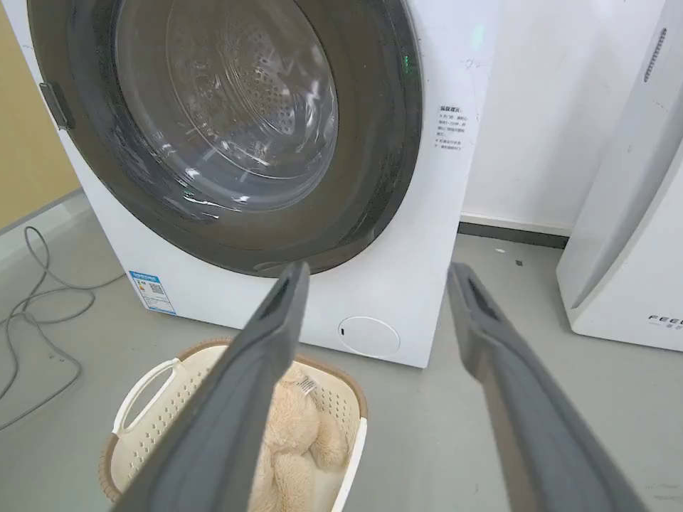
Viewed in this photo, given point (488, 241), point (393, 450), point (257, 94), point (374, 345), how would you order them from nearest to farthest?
1. point (257, 94)
2. point (393, 450)
3. point (374, 345)
4. point (488, 241)

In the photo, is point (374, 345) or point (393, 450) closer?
point (393, 450)

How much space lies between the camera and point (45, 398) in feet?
2.197

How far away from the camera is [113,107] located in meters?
0.484

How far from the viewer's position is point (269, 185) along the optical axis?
1.751 feet

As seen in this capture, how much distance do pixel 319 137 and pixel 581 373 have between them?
663 millimetres

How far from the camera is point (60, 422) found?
63.3 cm

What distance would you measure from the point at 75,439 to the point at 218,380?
0.735m

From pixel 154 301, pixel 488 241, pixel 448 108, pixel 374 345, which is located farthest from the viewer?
pixel 488 241

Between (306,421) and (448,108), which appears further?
(306,421)

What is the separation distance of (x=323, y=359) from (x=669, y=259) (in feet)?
2.093

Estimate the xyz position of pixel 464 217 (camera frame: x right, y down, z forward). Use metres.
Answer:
(0.353, -0.111, 0.981)

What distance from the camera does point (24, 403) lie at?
0.664 meters

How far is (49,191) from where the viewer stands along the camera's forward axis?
1.083 meters

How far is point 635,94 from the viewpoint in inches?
21.51

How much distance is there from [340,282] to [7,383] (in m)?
0.686

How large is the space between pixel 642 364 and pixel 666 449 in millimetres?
177

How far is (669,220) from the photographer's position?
49.1 centimetres

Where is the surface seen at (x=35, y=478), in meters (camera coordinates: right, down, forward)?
(-0.478, 0.348, 0.557)

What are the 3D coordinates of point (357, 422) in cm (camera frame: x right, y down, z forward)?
(2.1, 22.2, 46.5)

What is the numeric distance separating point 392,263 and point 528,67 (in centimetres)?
58.9

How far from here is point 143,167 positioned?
52.2 cm

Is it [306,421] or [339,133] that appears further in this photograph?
[306,421]
